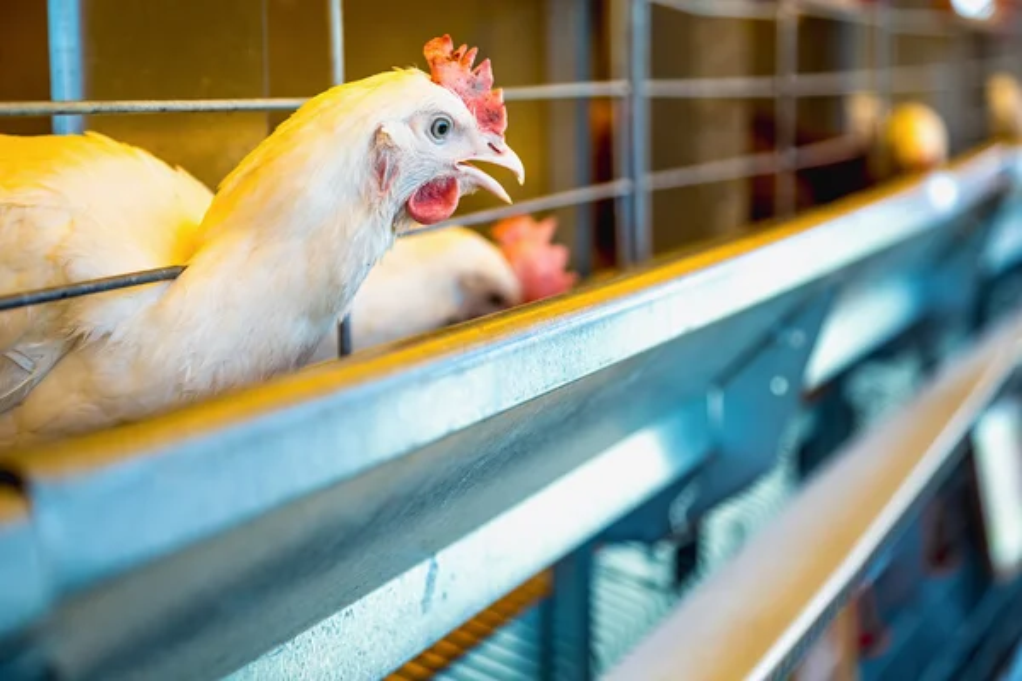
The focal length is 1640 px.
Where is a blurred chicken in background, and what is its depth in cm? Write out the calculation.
Position in the image: (453, 280)
Endpoints: (314, 358), (562, 246)
Apparent size = sqrt((562 - 314)^2 + (358 - 246)^2) = 272 px
Real size ≈ 13.5 cm
Distance = focal length * real size / apparent size = 1640 * 13.5 / 272 = 81.4 cm
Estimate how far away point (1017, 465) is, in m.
1.07
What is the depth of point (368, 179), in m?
0.59
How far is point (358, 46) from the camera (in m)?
0.66
